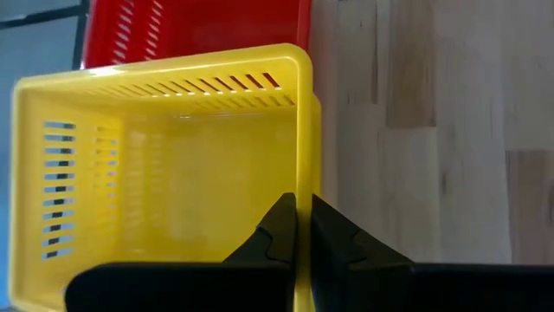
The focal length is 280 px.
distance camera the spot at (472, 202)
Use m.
I'd say 0.200 m.
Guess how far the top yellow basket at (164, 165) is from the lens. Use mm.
That's 174 mm.
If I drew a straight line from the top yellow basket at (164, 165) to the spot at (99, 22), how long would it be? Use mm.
Close to 128 mm.
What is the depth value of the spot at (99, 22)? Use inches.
That's 8.2 in.
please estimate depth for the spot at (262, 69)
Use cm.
10.5 cm.
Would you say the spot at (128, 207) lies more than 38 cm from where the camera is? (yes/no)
No.
